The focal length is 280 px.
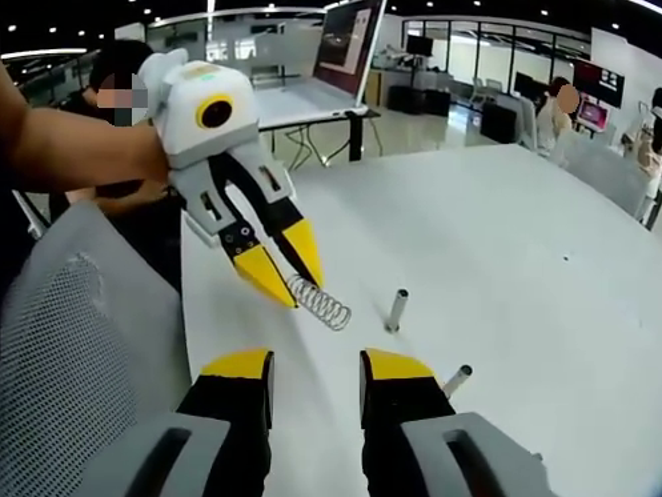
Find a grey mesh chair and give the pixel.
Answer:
(69,353)

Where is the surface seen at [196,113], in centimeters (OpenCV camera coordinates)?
(-8.3, -8.4, 14.8)

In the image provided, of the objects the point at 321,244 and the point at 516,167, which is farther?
the point at 516,167

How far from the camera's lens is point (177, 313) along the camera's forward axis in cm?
29.5

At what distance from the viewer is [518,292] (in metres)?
0.331

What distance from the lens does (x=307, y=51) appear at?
422.5 centimetres

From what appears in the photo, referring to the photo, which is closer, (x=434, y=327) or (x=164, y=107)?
(x=164, y=107)

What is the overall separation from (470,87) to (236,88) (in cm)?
616.4

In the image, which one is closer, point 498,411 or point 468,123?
point 498,411

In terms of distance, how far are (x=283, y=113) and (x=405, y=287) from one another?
0.383 metres

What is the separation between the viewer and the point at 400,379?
8.5 cm

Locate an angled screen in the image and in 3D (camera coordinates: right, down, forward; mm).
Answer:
(350, 41), at (52, -430, 477)

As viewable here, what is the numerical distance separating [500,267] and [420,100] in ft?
16.703

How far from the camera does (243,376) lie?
0.279 ft

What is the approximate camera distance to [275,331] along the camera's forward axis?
11.44 inches

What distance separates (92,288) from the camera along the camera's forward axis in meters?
0.188

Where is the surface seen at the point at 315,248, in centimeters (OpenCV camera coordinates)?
(-1.1, 0.0, 19.2)

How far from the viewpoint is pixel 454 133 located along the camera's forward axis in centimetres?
383.0

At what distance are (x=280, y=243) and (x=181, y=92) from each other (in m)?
0.122
